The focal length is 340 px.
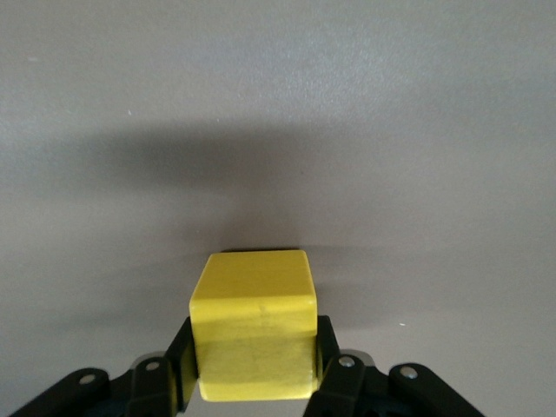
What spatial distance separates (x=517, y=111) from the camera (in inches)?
6.79

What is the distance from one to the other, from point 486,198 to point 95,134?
0.690ft

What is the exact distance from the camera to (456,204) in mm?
184

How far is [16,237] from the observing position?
0.18 metres

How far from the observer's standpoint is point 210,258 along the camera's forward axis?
0.574 ft

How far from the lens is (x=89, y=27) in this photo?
0.16 metres

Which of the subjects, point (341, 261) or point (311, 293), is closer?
point (311, 293)

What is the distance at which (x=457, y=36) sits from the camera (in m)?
0.16

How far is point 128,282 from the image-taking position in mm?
191

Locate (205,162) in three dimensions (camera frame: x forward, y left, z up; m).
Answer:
(0.175, 0.039, 0.025)

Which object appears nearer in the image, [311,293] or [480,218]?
[311,293]

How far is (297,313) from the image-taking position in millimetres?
133

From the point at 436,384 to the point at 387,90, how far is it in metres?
0.13

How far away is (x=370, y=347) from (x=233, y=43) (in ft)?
0.61

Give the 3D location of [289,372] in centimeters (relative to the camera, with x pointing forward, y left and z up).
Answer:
(14.0, -0.4, -6.8)

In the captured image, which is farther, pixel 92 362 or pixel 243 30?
pixel 92 362

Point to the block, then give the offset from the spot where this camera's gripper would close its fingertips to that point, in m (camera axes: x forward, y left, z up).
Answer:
(252, 300), offset (-0.029, 0.000, 0.024)

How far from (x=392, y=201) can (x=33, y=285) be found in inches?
8.15
